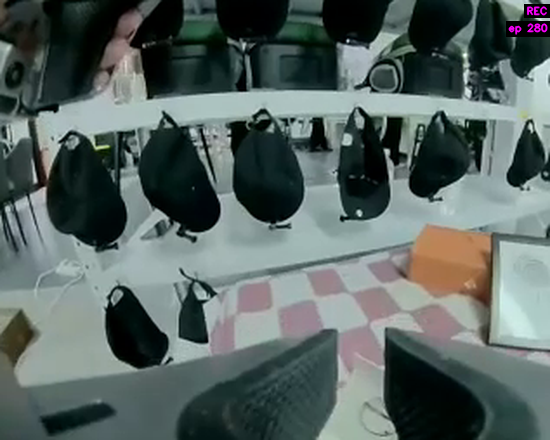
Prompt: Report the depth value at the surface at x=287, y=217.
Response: Approximately 60.5 cm

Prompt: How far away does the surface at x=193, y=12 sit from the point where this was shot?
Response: Approximately 90.5 cm

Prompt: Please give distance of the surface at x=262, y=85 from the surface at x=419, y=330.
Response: Approximately 70.5 cm

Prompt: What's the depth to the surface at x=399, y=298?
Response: Approximately 42.8 cm

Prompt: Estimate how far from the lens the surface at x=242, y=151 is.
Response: Approximately 51.5 cm

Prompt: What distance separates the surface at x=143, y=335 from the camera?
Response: Approximately 67.2 cm

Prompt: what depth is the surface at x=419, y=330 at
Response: Approximately 35.0 cm

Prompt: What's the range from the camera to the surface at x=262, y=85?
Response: Approximately 70.1 cm

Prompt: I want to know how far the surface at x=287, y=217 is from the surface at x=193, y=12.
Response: Approximately 94.3 cm

